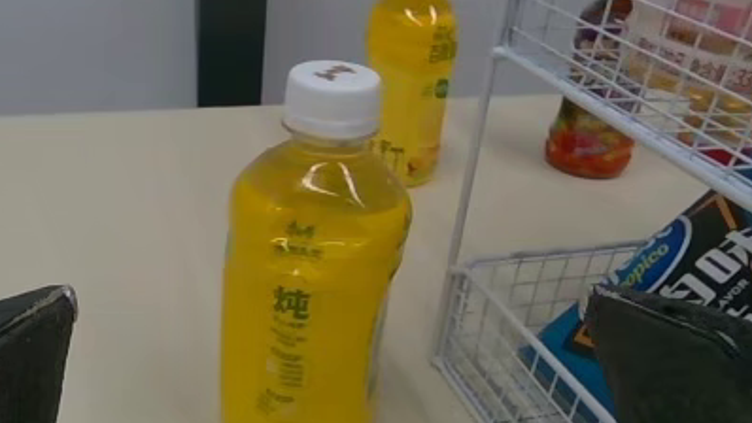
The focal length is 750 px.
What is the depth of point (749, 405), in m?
0.07
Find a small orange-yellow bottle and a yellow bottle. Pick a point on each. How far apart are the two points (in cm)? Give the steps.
Small orange-yellow bottle: pixel (412, 63), depth ~ 47.8 cm
Yellow bottle: pixel (308, 297), depth ~ 24.6 cm
Difference across the image ~ 15.4 cm
Depth difference = 47.8 - 24.6 = 23.2 cm
Distance = sqrt(difference across the image**2 + depth difference**2) = sqrt(15.4**2 + 23.2**2) = 27.8 cm
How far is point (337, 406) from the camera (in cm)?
27.3
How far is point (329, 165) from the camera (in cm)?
24.1
